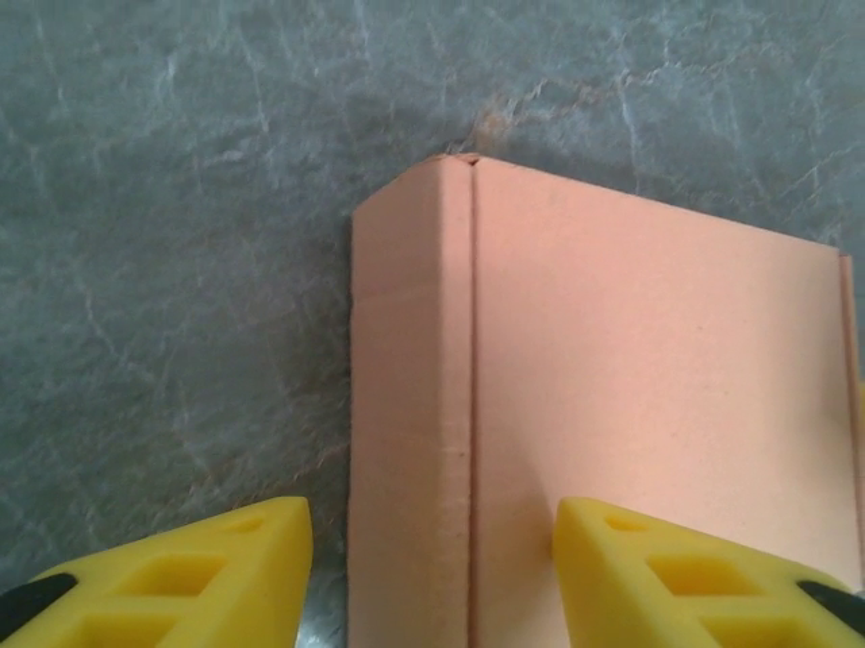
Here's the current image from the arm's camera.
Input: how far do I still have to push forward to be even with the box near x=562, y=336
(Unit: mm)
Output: 20
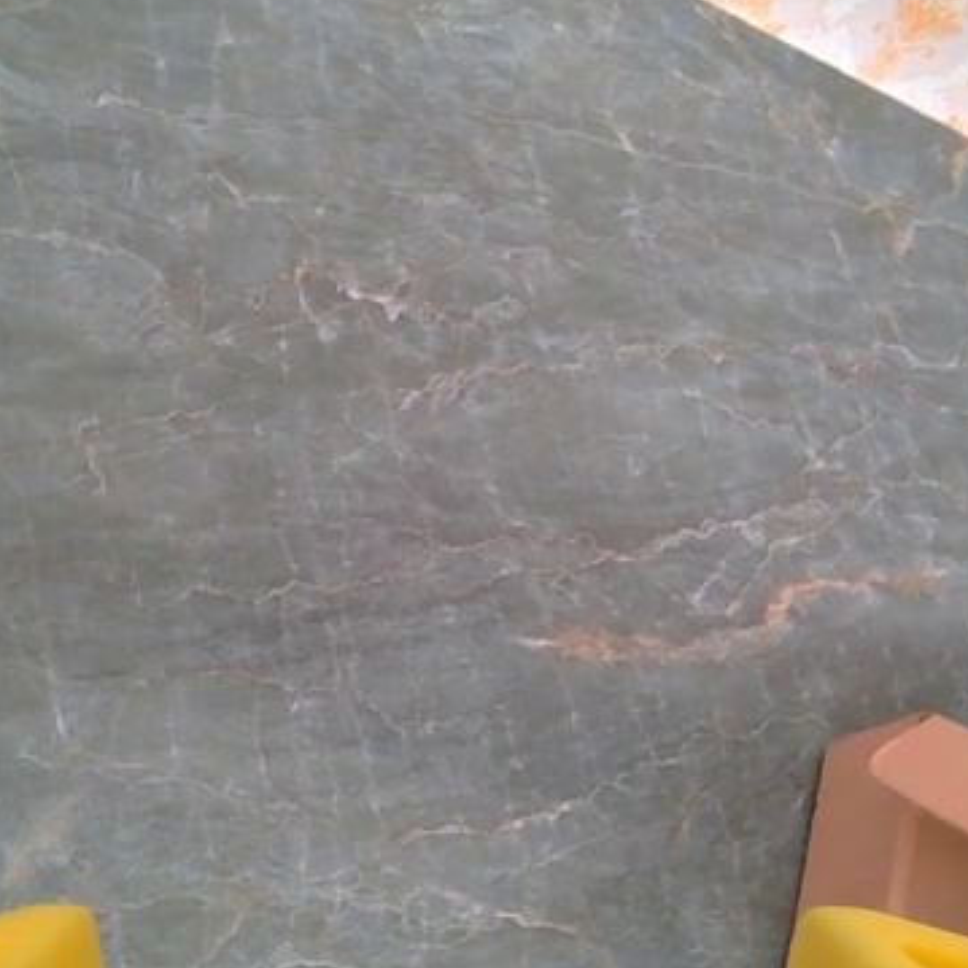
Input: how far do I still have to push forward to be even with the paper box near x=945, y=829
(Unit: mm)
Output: 164
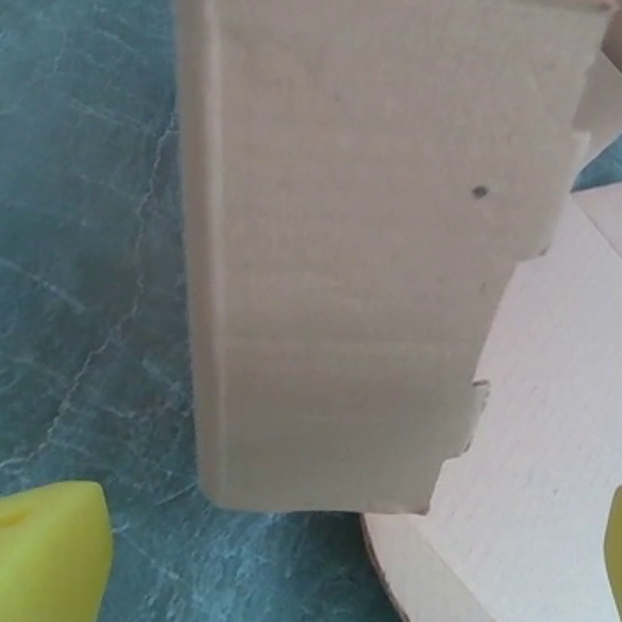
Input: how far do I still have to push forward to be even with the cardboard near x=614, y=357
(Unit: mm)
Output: 123
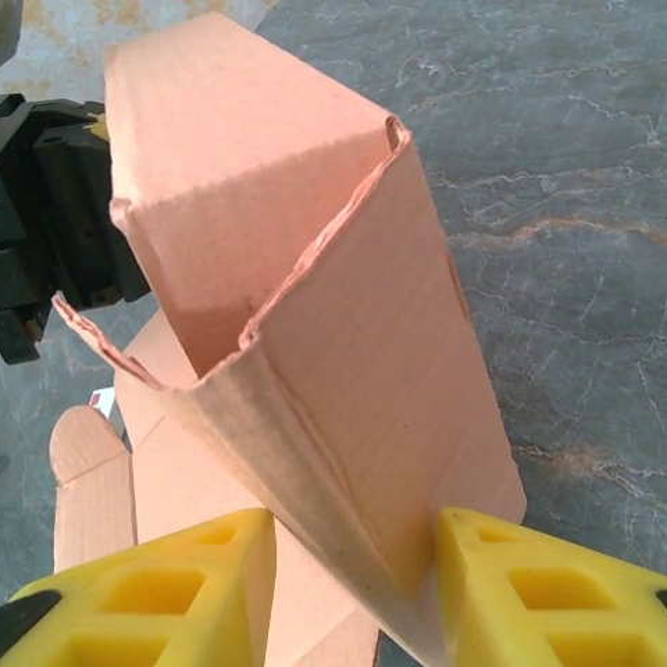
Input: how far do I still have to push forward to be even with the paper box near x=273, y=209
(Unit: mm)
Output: 6
